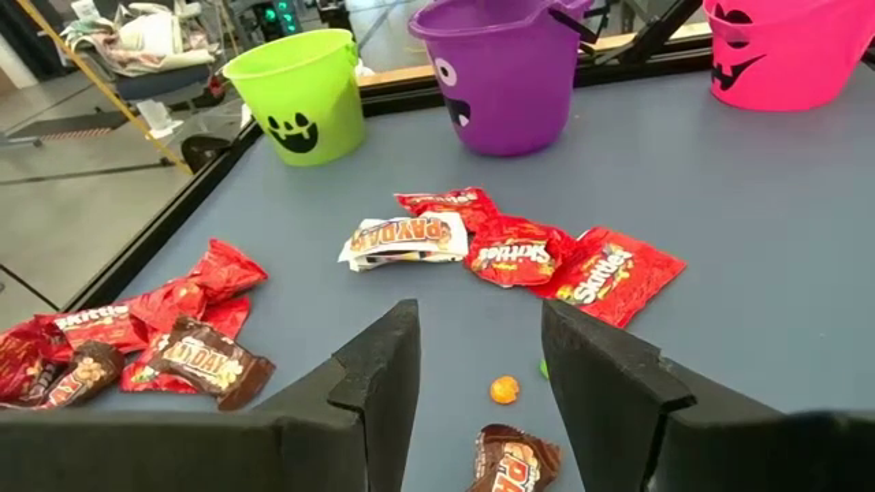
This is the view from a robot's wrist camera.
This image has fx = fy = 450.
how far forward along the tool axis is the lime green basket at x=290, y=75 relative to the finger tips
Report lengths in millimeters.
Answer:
382 millimeters
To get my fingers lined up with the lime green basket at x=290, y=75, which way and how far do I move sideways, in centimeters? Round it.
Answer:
16 centimeters left
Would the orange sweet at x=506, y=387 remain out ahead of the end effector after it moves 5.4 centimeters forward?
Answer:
Yes
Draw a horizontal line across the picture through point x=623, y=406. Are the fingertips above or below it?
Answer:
Above
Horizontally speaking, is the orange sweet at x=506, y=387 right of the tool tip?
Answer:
Yes
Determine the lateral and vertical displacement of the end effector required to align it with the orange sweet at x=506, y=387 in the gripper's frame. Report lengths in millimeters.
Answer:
26 millimeters right, 101 millimeters down
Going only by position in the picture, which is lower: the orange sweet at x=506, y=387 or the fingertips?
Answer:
The orange sweet at x=506, y=387
